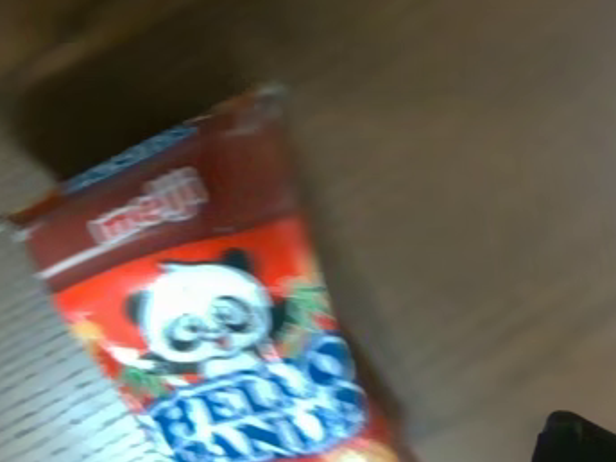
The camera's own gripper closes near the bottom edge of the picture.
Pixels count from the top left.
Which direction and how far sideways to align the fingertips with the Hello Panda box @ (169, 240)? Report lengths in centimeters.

left 1.7 cm

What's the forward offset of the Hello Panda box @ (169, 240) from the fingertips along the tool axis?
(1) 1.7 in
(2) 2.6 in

1

